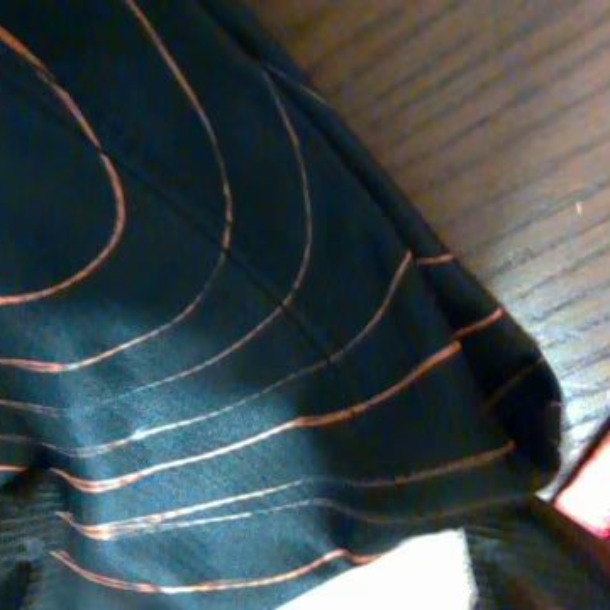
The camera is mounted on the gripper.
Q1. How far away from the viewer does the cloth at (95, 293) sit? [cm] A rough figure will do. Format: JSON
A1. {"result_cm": 8}

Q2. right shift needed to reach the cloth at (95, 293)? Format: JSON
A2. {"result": false}

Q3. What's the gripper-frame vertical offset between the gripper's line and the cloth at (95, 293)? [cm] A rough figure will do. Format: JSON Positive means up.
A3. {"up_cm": 4}

